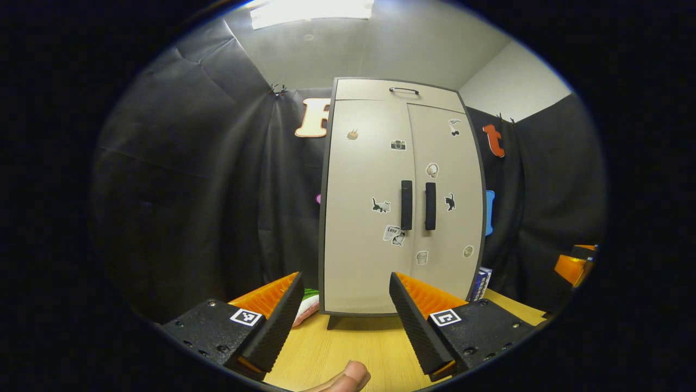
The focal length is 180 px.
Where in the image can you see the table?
(348, 342)

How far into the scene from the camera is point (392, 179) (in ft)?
1.519

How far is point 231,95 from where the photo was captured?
0.463m

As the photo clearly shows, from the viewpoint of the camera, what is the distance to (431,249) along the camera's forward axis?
43.6 centimetres

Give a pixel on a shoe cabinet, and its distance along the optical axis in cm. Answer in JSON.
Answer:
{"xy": [400, 201], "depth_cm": 45.4}

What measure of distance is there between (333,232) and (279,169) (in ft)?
1.866

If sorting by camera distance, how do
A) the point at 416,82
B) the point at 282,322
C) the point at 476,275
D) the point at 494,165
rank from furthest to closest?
the point at 494,165 → the point at 416,82 → the point at 476,275 → the point at 282,322

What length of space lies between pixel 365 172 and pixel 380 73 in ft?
6.913

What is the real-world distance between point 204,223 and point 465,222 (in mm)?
810

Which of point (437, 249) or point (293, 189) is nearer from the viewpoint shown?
point (437, 249)

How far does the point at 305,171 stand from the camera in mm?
852

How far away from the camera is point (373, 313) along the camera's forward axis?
0.415 m

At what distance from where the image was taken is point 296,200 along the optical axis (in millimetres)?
850

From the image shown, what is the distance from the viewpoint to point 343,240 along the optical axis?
452mm

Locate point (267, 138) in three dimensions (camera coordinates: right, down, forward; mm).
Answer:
(-441, -370, 830)

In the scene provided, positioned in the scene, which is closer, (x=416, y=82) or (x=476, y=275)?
(x=476, y=275)

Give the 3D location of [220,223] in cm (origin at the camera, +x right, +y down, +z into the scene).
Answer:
(-44.3, 10.1, 48.1)

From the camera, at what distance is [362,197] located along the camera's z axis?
0.462 m

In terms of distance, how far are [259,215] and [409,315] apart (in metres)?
0.826
